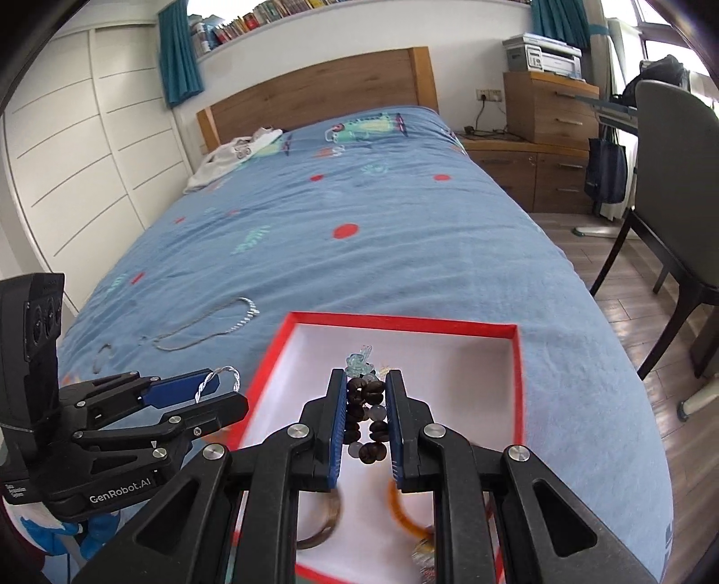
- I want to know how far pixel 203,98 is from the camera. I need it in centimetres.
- 128.5 centimetres
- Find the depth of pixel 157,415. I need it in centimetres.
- 23.7 centimetres
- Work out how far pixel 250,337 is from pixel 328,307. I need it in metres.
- 0.098 metres
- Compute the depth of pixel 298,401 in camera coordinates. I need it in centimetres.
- 23.4 centimetres
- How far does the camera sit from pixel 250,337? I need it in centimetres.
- 30.4 centimetres
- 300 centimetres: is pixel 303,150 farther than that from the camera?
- no
